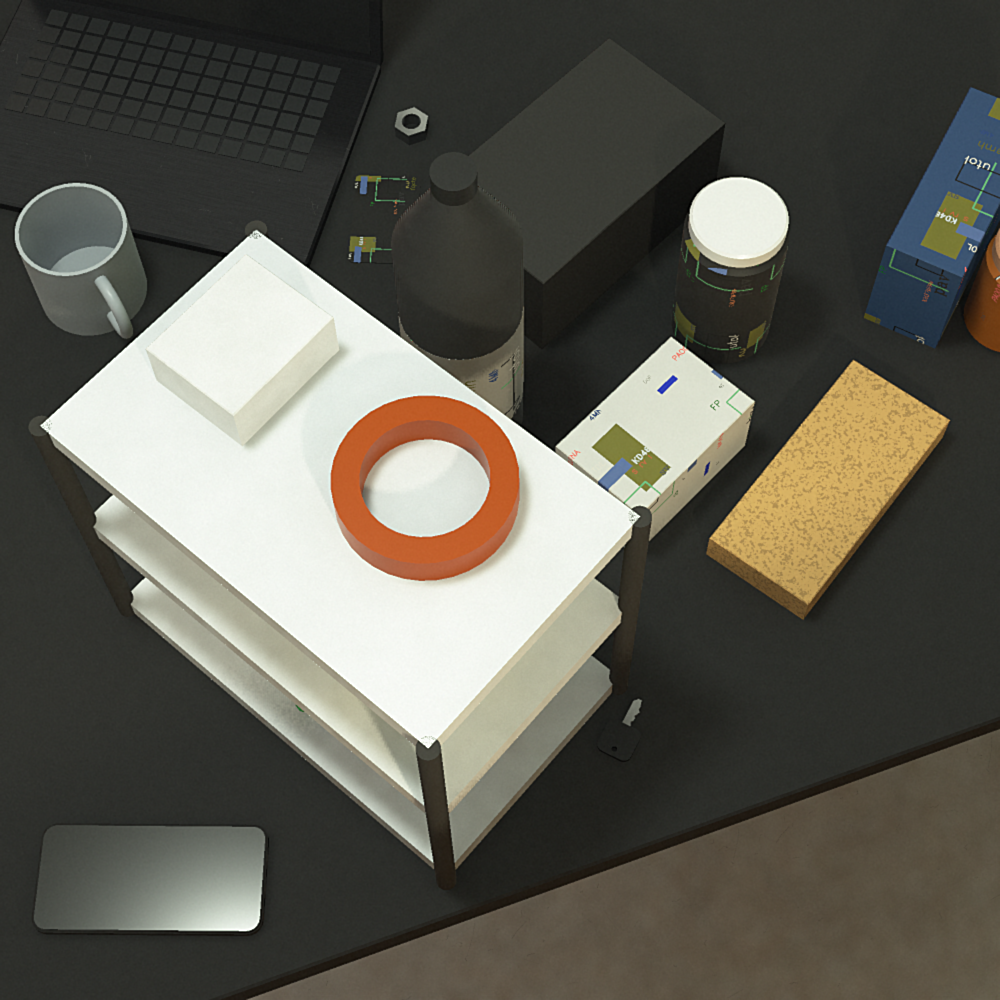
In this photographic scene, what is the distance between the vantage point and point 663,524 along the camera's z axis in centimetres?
138.4

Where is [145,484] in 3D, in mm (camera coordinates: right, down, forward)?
(-210, -9, 1096)

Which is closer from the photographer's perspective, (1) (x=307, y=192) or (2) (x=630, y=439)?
(2) (x=630, y=439)

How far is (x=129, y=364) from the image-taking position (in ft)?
3.716

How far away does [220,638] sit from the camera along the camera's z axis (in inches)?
47.45

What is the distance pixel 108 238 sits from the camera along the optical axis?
58.66 inches

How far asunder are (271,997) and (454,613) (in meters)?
1.131

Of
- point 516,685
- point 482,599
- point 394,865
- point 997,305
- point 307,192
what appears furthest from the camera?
point 307,192

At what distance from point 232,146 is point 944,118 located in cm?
59.8

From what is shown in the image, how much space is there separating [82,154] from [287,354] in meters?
0.536

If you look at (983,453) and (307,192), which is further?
(307,192)

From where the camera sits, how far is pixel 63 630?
1357 millimetres

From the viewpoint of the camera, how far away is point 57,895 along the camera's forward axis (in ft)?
4.136

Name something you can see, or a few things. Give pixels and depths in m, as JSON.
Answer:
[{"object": "laptop", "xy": [190, 111], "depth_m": 1.553}]

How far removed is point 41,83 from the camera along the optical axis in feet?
5.140

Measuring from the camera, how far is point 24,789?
1303mm

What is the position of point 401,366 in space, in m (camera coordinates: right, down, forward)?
(-0.060, -0.082, 1.130)

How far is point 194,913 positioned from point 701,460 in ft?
1.576
